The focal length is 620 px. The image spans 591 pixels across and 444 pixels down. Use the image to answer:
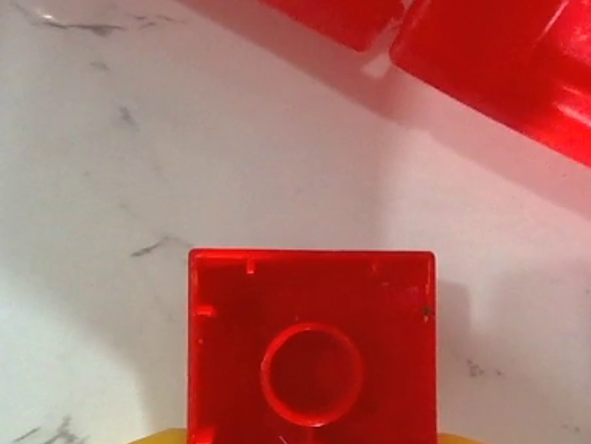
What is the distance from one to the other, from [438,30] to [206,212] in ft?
0.157

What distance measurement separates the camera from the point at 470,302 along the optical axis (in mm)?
107

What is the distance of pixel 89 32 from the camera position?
0.108 meters

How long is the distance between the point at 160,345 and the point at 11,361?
0.92 inches

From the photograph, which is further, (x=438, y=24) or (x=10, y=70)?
(x=10, y=70)

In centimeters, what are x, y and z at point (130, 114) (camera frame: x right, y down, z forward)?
(-2.8, -1.8, 10.6)

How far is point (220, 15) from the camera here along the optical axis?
0.111 m

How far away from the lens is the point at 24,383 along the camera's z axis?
0.319 feet

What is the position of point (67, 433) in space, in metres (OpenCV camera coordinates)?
(-0.036, 0.034, 0.096)

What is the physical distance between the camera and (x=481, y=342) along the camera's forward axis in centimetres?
10.6

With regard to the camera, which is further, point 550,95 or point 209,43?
point 209,43

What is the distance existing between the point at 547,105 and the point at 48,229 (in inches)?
3.06

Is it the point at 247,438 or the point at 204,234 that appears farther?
the point at 204,234

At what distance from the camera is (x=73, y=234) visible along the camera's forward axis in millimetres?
102

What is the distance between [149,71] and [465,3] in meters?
0.056

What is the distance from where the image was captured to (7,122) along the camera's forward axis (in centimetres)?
10.4

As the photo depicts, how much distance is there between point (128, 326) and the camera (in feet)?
0.329
